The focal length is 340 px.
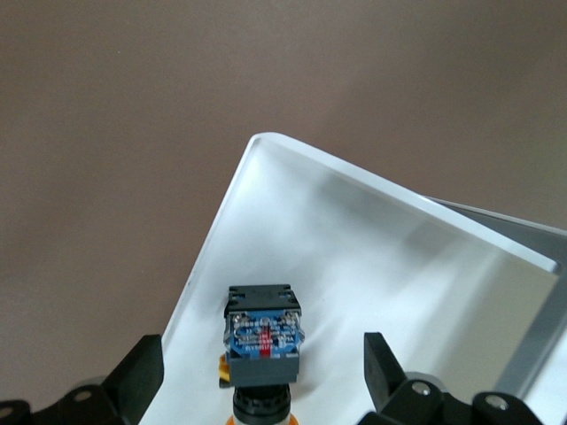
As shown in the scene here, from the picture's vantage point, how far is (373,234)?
0.181 metres

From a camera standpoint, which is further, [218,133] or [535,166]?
[535,166]

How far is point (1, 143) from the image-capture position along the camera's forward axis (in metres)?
0.335

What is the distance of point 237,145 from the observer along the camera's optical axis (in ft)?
1.214

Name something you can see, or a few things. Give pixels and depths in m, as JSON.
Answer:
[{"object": "button", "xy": [263, 335], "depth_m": 0.151}]

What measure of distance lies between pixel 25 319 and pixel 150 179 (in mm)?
209

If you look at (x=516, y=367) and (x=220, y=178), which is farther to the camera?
(x=220, y=178)

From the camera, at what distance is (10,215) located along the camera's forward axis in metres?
0.350

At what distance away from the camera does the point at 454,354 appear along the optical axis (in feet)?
0.620

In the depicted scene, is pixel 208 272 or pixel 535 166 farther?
pixel 535 166

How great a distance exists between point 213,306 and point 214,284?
1.2 centimetres

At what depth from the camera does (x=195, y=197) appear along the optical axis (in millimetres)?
374

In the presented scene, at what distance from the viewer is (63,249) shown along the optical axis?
0.364 m

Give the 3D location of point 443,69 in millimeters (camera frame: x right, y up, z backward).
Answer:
(179, 164, -385)

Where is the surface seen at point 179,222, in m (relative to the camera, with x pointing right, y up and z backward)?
(-0.117, -0.010, -0.377)

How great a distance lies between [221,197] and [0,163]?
0.723 ft

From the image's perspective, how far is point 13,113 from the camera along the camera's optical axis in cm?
33.1

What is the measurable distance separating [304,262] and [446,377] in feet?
0.342
